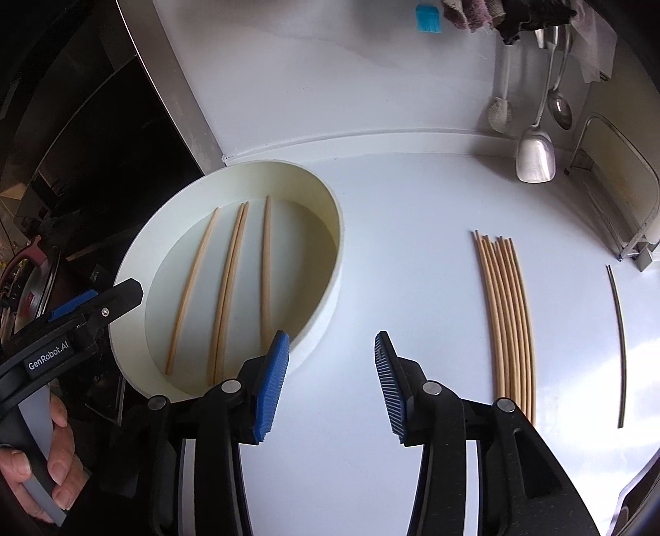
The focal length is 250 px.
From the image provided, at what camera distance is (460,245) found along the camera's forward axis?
266mm

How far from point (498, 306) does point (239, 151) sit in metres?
0.443

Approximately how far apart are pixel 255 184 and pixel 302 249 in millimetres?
120

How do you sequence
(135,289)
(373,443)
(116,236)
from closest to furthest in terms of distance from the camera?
(135,289) → (373,443) → (116,236)

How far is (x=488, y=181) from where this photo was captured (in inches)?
12.35

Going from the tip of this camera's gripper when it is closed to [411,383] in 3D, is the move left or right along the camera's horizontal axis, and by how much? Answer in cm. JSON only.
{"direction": "right", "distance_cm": 2.6}

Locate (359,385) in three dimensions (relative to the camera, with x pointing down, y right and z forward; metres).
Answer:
(0.093, 0.024, 0.211)

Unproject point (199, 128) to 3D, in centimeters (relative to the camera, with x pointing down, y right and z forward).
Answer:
(-23.5, -20.3, 30.1)

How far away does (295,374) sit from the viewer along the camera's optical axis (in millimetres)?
225

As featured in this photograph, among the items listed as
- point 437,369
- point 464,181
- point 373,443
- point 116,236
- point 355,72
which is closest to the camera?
point 373,443

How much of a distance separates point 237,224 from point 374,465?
0.992 ft

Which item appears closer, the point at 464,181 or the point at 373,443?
the point at 373,443

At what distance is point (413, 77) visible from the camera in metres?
0.261

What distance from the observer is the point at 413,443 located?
6.5cm

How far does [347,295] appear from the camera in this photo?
0.847ft

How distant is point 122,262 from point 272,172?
22.5 centimetres

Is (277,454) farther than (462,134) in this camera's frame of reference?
No

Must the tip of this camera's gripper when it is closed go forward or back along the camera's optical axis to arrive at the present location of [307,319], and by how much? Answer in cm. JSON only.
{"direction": "forward", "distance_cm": 9.7}

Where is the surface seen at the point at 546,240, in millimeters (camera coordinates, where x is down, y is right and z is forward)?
(-53, 289, 247)

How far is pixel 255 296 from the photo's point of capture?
247mm

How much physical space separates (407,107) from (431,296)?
287 mm

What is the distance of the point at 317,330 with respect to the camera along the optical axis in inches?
7.65

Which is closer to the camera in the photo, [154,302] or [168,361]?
[168,361]

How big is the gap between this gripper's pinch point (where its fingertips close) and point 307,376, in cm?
10.9

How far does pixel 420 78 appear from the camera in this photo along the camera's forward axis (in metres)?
0.261

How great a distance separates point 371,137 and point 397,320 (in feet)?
0.944

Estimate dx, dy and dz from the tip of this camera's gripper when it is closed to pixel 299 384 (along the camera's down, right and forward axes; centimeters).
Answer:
(5.9, -3.0, 9.0)
